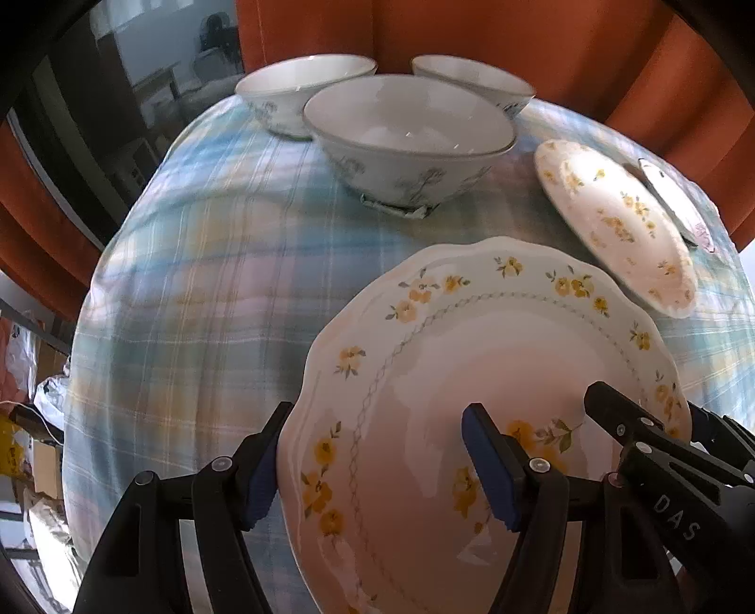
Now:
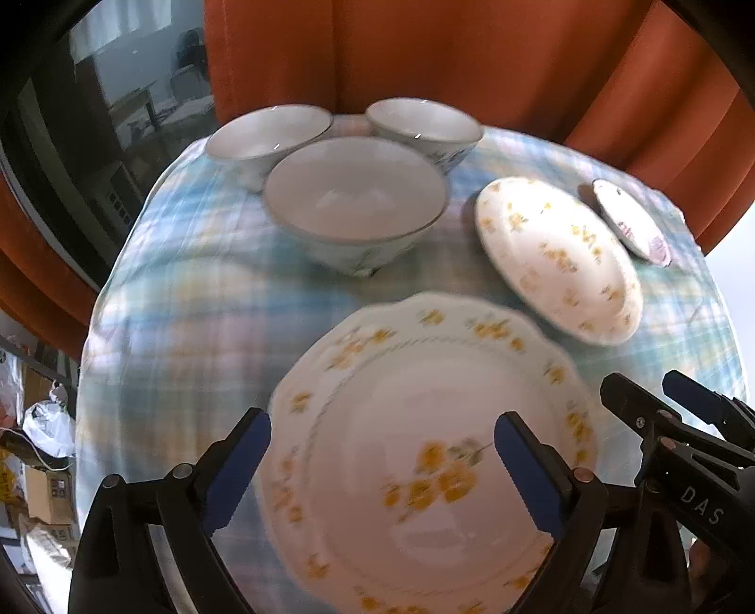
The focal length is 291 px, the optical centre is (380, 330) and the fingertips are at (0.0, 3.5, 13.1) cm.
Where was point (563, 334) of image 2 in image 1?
[637, 298]
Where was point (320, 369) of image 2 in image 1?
[376, 319]
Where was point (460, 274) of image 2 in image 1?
[521, 227]
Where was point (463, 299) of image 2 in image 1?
[540, 249]
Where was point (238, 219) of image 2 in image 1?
[268, 162]
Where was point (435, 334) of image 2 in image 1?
[514, 287]
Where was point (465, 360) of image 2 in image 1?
[544, 321]
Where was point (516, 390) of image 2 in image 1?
[601, 358]
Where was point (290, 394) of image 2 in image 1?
[334, 349]
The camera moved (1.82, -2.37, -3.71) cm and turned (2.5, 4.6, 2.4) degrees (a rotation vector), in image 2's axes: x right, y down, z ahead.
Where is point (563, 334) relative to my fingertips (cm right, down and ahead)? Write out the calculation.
In image 1: (637, 298)
Lens distortion: too large to triangulate
Estimated depth ≈ 21.8 cm
Right of the camera ≈ 15.9 cm
Down from the camera ≈ 0.3 cm
Offset = (right, down, depth) - fingertips = (15.9, 0.3, 21.8) - (0.0, 3.5, 13.1) = (15.9, -3.2, 8.7) cm
Would the fingertips close on that exact spot? no
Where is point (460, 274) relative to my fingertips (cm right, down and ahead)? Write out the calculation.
In image 1: (521, 227)
Lens distortion: too large to triangulate
Estimated depth ≈ 23.1 cm
Right of the camera ≈ 6.6 cm
Down from the camera ≈ -4.6 cm
Offset = (right, down, depth) - fingertips = (6.6, -4.6, 23.1) - (0.0, 3.5, 13.1) = (6.6, -8.1, 10.0) cm
Would the fingertips close on that exact spot? no
